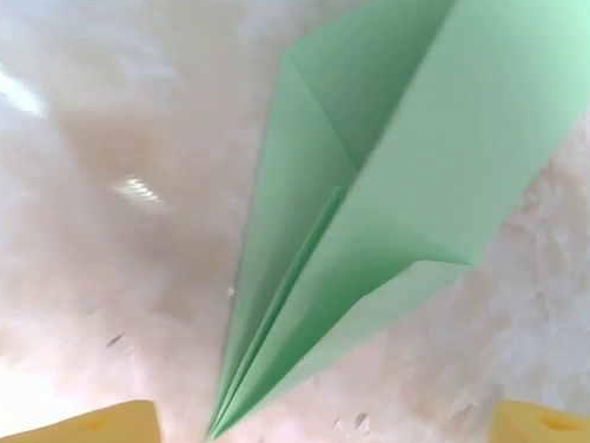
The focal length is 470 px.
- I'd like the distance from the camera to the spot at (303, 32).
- Looks like 5.9 inches.
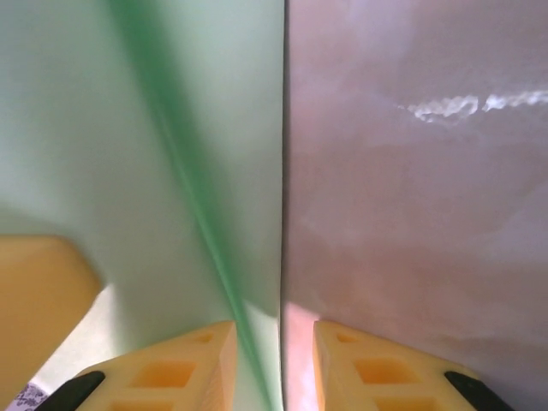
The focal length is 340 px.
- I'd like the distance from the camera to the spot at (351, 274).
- Looks like 3.1 inches.
